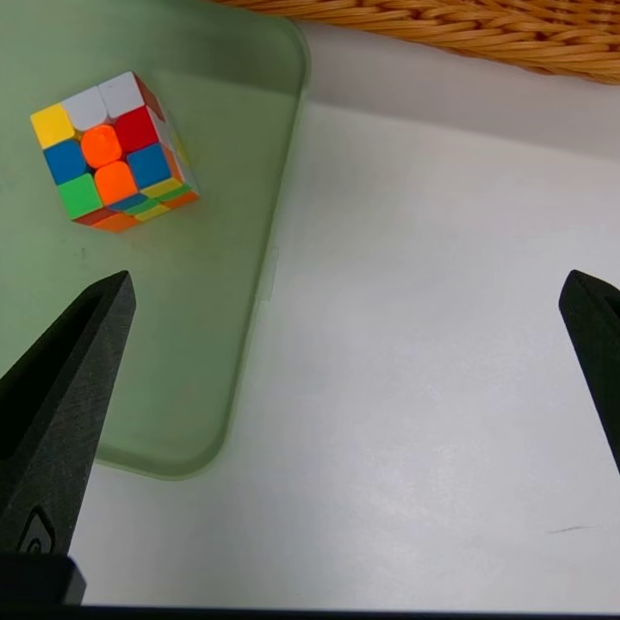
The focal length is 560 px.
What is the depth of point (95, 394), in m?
0.098
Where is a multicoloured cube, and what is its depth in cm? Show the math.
Pixel: (114, 156)
Endpoints: (87, 89), (141, 221)
Apparent size = sqrt((141 - 87)^2 + (221 - 89)^2) = 143 px
Actual size ≈ 7.0 cm
Depth = focal length * actual size / apparent size = 560 * 7.0 / 143 = 27.4 cm
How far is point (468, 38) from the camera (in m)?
0.226
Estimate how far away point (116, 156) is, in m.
0.264
